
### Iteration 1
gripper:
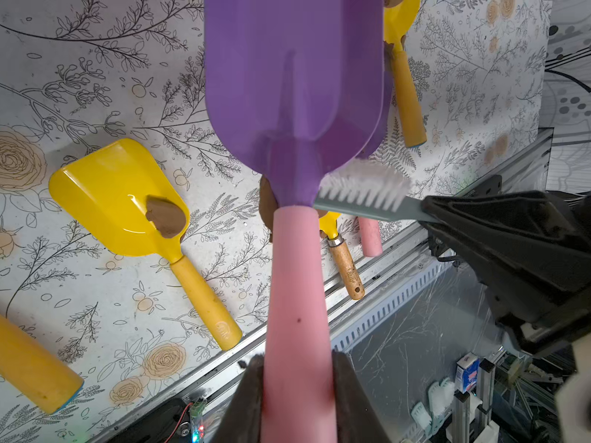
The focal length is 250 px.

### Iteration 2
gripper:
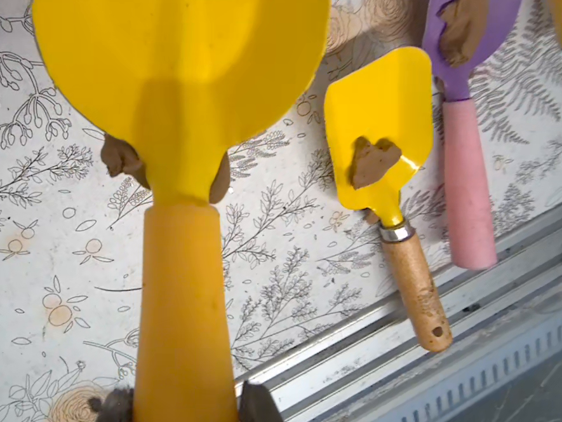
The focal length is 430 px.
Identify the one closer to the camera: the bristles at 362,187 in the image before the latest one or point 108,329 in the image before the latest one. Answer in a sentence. I'd say the bristles at 362,187 in the image before the latest one.
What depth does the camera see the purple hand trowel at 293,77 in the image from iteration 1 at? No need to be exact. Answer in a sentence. It's about 4 in away.
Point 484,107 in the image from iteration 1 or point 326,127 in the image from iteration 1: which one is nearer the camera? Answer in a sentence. It looks like point 326,127 in the image from iteration 1 is nearer.
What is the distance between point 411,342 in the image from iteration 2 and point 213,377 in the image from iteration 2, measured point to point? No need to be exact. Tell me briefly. Best guess: 12 in.
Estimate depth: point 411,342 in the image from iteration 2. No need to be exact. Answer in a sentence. The camera is 14 in from point 411,342 in the image from iteration 2.
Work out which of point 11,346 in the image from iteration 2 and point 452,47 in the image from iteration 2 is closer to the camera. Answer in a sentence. That's point 11,346 in the image from iteration 2.
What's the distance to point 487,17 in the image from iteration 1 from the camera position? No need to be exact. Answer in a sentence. It's roughly 14 in from the lens.
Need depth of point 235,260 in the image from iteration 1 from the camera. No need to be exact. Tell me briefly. Estimated at 11 in.
